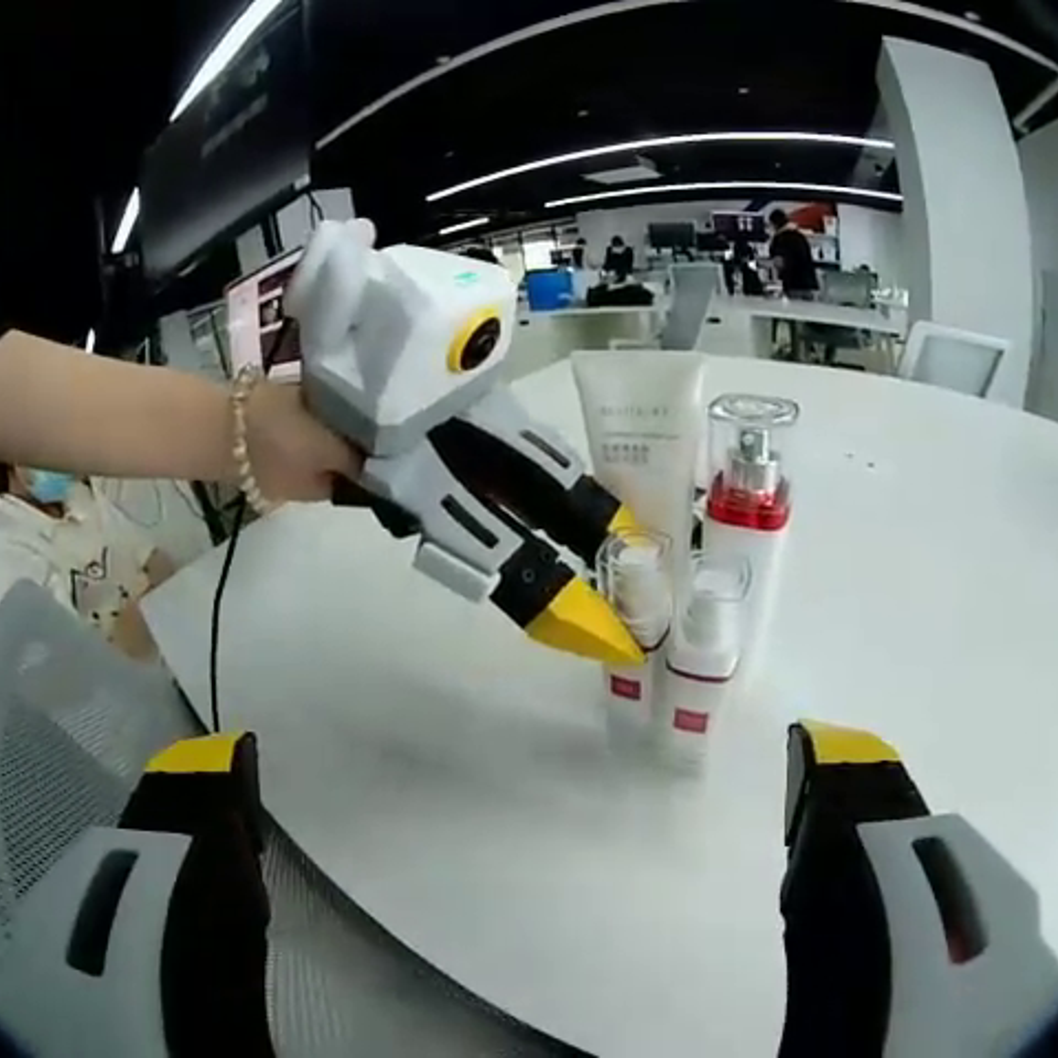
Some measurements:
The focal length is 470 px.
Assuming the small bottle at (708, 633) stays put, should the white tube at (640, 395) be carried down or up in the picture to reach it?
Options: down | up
down

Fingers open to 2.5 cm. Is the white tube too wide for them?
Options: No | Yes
Yes

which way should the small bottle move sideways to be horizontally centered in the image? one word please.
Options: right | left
left

